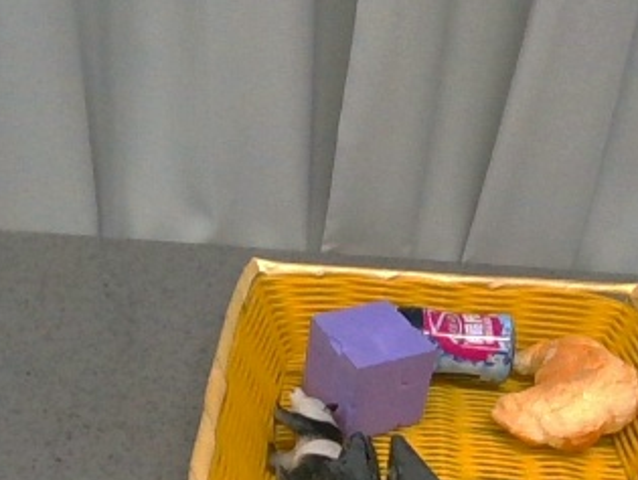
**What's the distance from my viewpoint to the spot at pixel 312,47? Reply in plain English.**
From the lens, the spot at pixel 312,47 is about 63.6 cm away.

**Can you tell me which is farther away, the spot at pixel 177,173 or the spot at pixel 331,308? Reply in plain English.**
Between the spot at pixel 331,308 and the spot at pixel 177,173, the one that lies farther from the camera is the spot at pixel 177,173.

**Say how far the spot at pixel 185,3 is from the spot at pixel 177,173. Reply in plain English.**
Measured in 3D, the distance from the spot at pixel 185,3 to the spot at pixel 177,173 is 14.1 cm.

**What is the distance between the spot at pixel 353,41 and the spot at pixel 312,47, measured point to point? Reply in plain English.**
Measured point to point, the spot at pixel 353,41 and the spot at pixel 312,47 are 3.8 cm apart.

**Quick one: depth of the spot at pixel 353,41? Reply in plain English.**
As far as I can tell, the spot at pixel 353,41 is 61.2 cm from the camera.

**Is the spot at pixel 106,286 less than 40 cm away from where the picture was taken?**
no

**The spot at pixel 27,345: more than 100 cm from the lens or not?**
no

